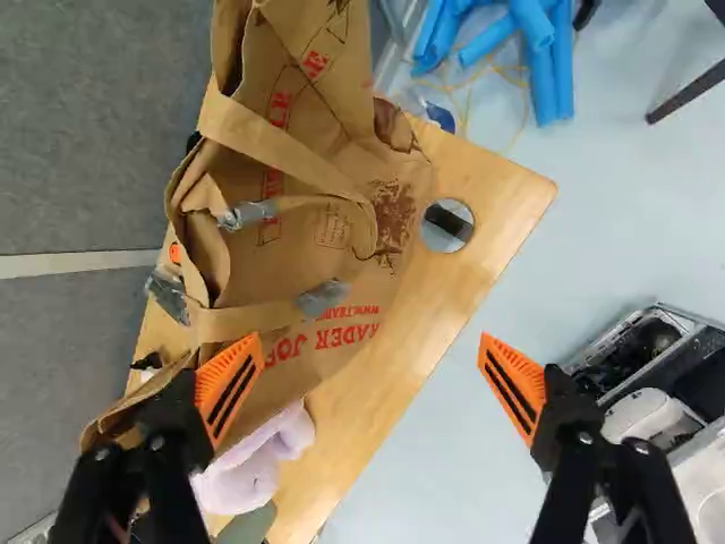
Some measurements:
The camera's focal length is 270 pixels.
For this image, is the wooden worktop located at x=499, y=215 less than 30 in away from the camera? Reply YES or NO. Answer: YES
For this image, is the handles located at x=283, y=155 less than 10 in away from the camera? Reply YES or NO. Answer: YES
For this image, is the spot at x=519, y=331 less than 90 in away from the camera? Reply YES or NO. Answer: YES
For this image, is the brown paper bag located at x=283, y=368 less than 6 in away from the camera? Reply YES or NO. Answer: NO
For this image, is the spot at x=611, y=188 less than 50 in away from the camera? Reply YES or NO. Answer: YES
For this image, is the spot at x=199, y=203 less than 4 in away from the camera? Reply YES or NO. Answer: NO
